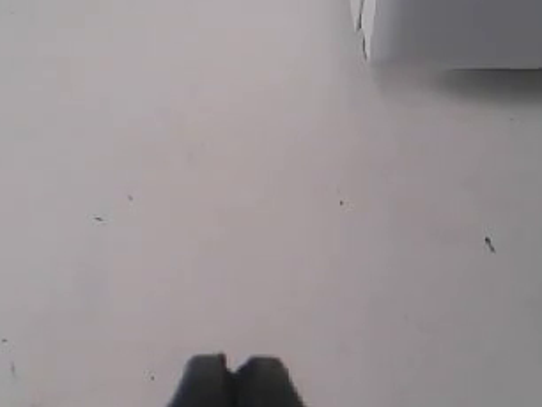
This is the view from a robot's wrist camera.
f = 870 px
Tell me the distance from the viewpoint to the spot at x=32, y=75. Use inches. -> The camera is 14.8 in from the spot at x=32, y=75.
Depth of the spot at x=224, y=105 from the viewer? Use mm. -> 363 mm from the camera.
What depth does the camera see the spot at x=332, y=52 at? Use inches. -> I'd say 15.5 in.
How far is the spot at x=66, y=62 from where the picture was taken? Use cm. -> Depth: 38.2 cm.
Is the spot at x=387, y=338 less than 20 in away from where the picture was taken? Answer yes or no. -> yes
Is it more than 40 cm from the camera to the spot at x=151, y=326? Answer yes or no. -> no
